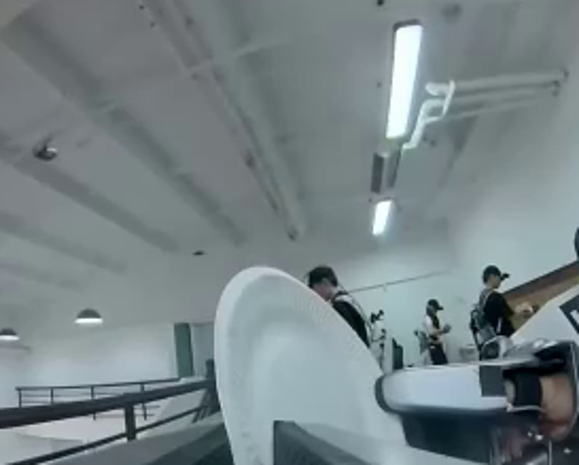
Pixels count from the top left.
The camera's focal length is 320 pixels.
What's the depth to pixel x=64, y=92? [meters] Leave out the unit. 2.49
For pixel x=54, y=162 and pixel x=18, y=56, which is farther from the camera? pixel x=54, y=162
Pixel x=446, y=230 vs pixel x=198, y=198, which is nearer the lens? pixel x=198, y=198
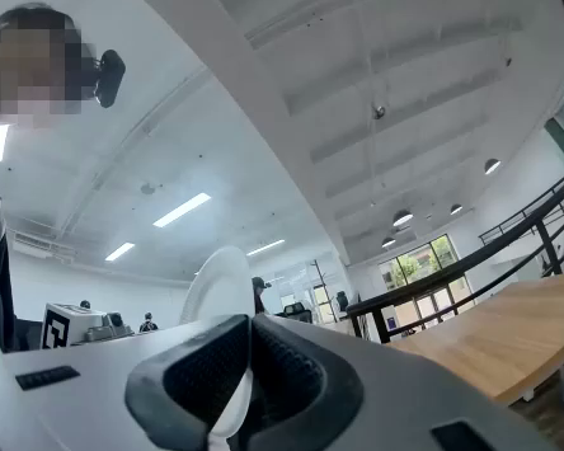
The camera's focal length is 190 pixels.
What's the depth to pixel x=302, y=134? [meters] Leave out the unit. 3.43
For pixel x=249, y=161 and pixel x=297, y=211, which is farther from the camera? pixel x=297, y=211
Pixel x=299, y=206 vs pixel x=95, y=217, which is nearer the lens? pixel x=95, y=217
